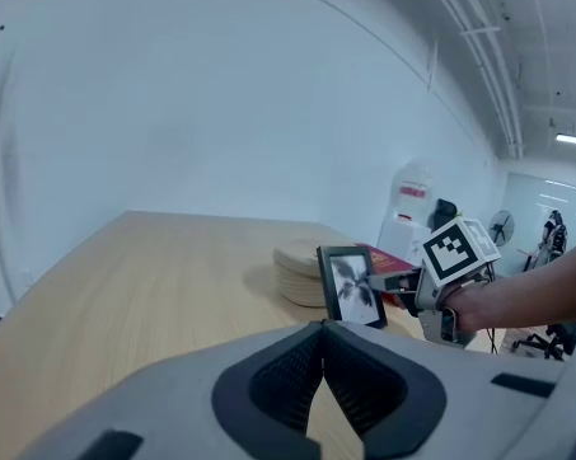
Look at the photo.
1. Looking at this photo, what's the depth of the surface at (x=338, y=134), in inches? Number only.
41.0
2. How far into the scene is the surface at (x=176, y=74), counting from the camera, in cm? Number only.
65.3
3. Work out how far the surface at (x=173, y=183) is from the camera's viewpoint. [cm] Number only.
80.1
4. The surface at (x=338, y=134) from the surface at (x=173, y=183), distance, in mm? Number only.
919
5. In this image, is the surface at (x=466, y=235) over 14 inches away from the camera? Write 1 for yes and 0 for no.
0
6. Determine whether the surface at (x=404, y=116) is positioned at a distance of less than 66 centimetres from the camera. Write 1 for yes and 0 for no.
0
